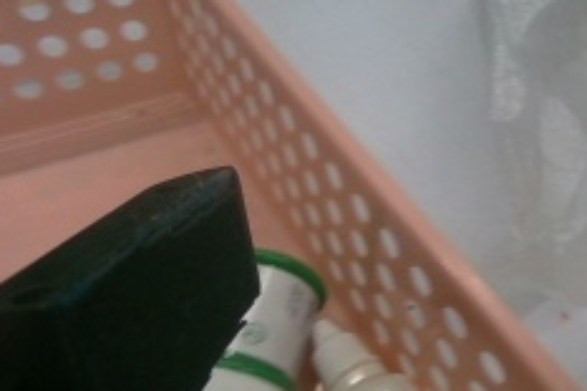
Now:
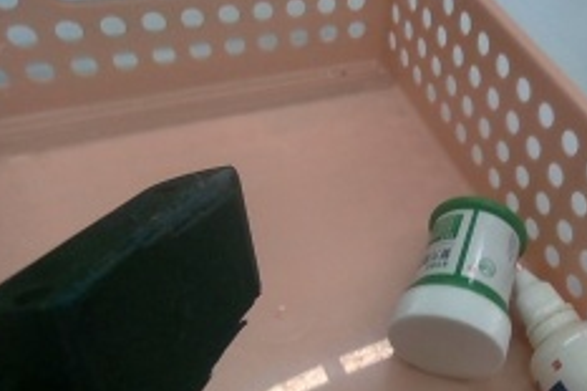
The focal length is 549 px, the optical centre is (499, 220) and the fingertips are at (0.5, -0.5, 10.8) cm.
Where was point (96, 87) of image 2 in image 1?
out of view
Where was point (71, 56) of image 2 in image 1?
out of view
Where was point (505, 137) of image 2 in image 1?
[290, 173]
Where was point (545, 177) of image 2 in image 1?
[329, 215]
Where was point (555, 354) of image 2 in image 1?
out of view
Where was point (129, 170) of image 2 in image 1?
out of view
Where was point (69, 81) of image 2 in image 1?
out of view
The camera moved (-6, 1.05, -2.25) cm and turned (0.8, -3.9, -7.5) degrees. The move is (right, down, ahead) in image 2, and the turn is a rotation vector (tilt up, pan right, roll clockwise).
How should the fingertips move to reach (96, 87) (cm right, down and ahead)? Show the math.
Match in image 1: out of view, so can't triangulate
Depth by eye ≈ 23.5 cm
Right of the camera ≈ -17.5 cm
Down from the camera ≈ -5.8 cm
Offset = (right, down, depth) − fingertips = (-17.5, -5.8, 23.5) − (0.5, -0.5, 10.8) = (-18.0, -5.3, 12.7) cm
Between the fingers? no
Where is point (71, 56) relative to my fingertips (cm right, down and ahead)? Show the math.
Match in image 1: out of view, so can't triangulate
Depth by eye ≈ 22.3 cm
Right of the camera ≈ -17.6 cm
Down from the camera ≈ -6.7 cm
Offset = (right, down, depth) − fingertips = (-17.6, -6.7, 22.3) − (0.5, -0.5, 10.8) = (-18.1, -6.2, 11.5) cm
Between the fingers? no
